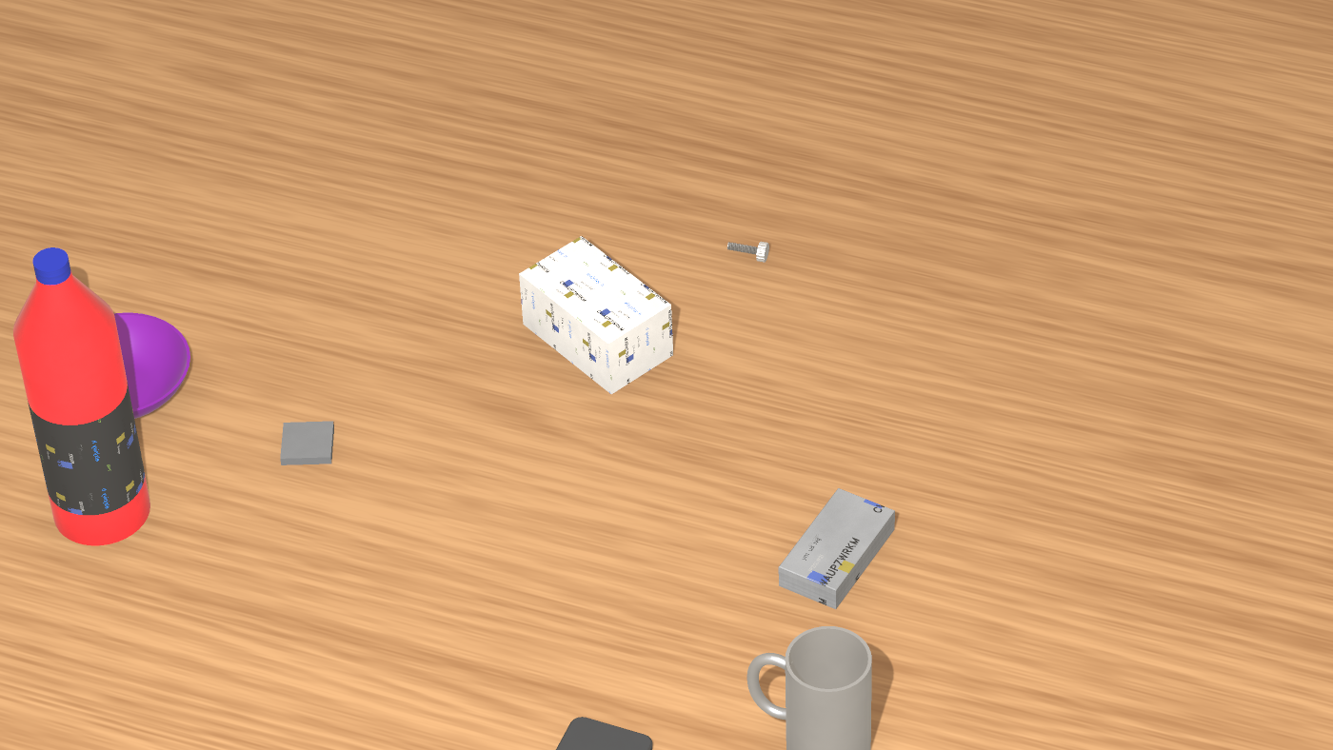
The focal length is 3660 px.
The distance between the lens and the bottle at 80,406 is 3.17 meters.
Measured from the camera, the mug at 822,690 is 3.00 meters away.
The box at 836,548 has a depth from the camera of 3.23 meters.
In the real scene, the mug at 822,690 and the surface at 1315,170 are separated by 0.91 meters, point to point.
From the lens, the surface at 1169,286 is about 3.49 meters away.
